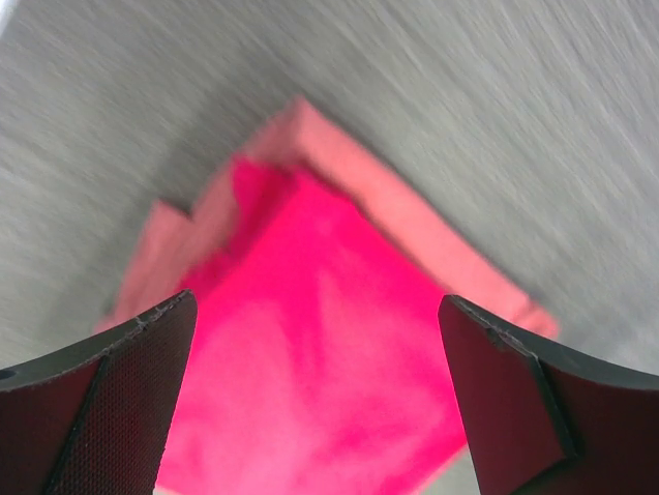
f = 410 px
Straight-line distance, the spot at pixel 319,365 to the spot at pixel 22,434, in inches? Roughly 7.3 in
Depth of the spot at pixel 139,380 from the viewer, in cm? Roughly 10.0 cm
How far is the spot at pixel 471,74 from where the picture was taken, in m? Roughly 0.215 m
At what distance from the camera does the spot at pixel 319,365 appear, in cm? Roughly 23.8 cm
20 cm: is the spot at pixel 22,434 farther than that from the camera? No
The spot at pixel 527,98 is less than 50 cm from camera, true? Yes
